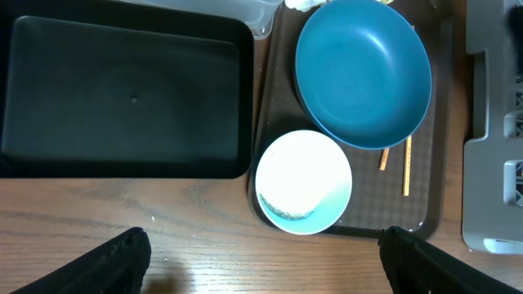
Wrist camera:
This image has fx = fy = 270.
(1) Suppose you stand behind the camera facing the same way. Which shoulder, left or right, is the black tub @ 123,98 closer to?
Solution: left
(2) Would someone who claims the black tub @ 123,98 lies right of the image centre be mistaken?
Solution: yes
